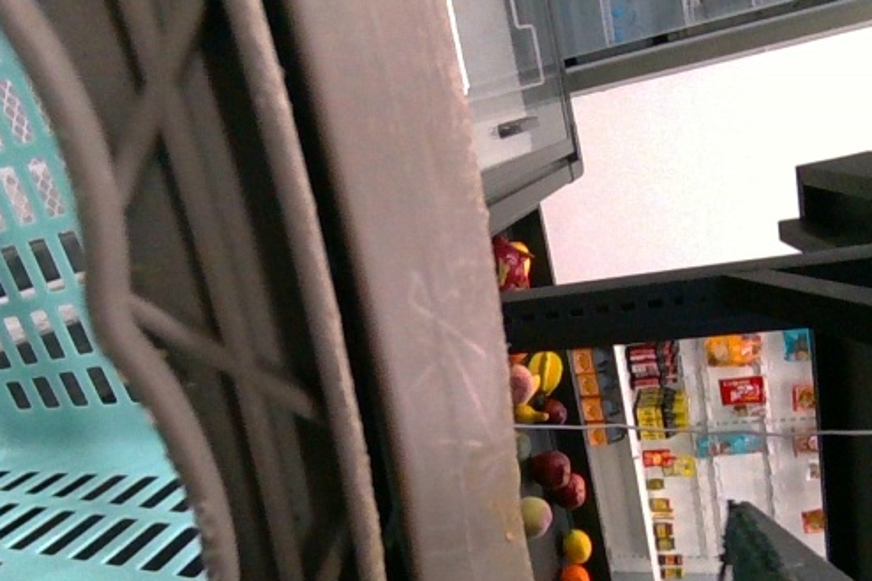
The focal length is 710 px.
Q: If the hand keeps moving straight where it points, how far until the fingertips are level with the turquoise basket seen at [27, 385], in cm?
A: 18.2 centimetres.
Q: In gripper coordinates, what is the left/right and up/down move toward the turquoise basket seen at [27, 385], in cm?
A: Left by 20.6 centimetres, down by 8.7 centimetres.
